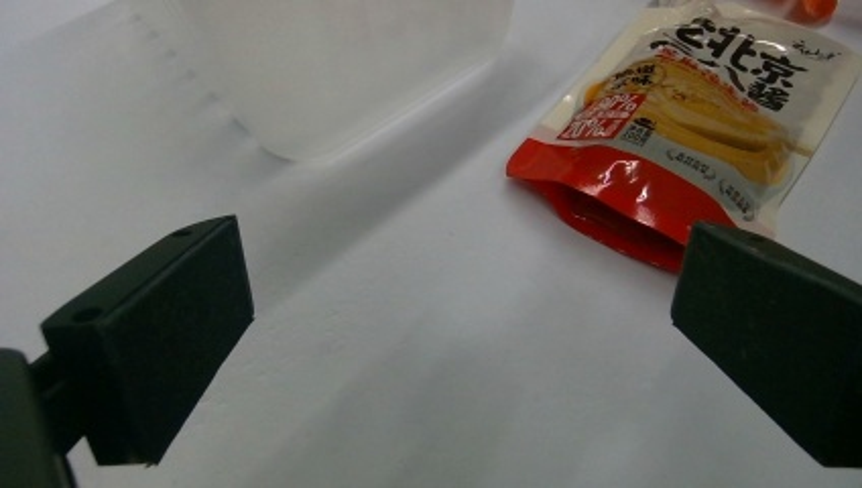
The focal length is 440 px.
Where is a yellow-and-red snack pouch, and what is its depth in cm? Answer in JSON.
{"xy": [692, 123], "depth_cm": 16.1}
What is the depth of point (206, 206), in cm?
17.5
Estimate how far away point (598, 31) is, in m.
0.225
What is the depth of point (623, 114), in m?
0.164
